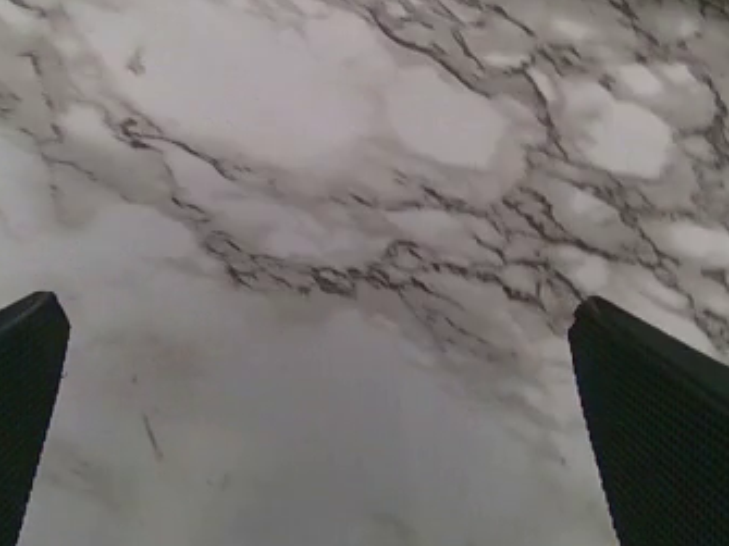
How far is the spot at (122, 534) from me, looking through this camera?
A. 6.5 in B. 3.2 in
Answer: A. 6.5 in
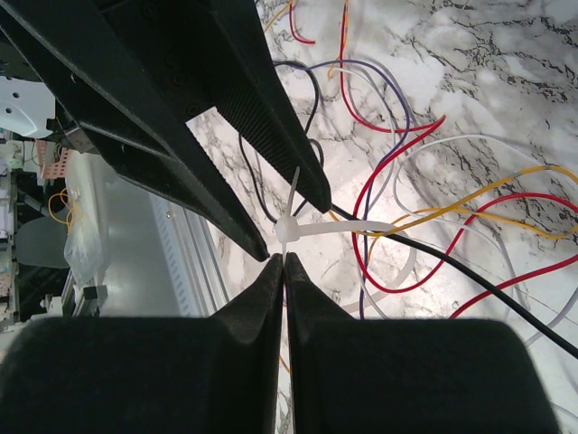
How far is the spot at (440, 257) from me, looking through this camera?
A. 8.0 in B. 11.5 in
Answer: A. 8.0 in
